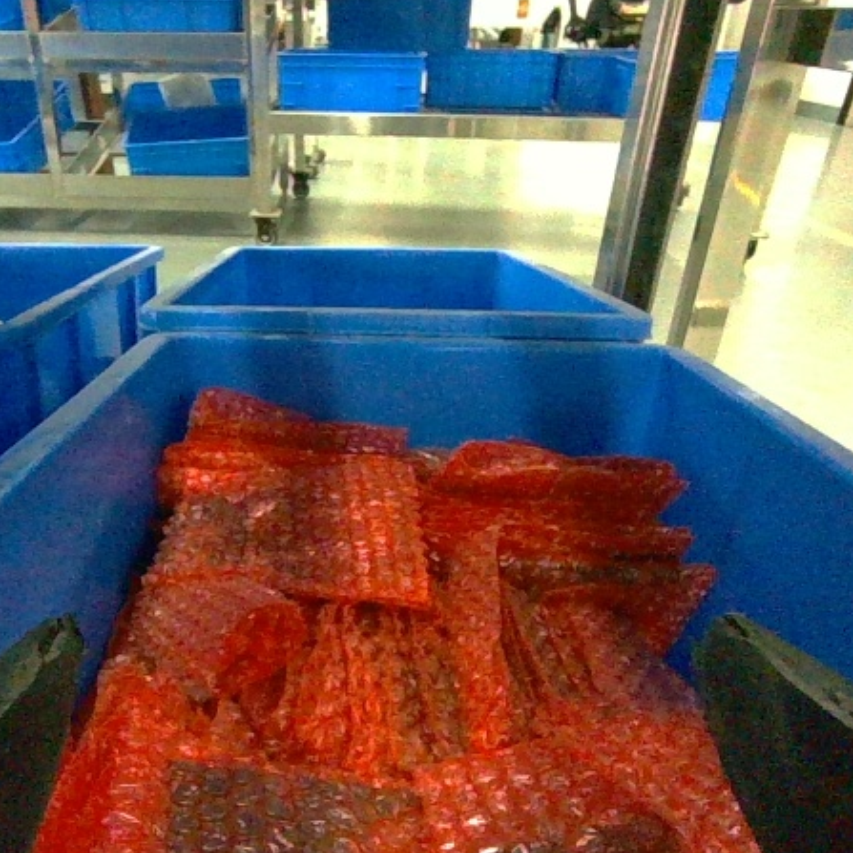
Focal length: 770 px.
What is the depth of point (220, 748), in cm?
25.4
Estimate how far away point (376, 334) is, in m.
0.514
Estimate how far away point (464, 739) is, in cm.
28.3
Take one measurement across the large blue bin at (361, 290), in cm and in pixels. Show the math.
Physical span ≈ 34.8 cm
Opposite edges: (176, 287), (610, 296)
Apparent span = √((610 - 176)² + (296 - 287)²) = 434 px
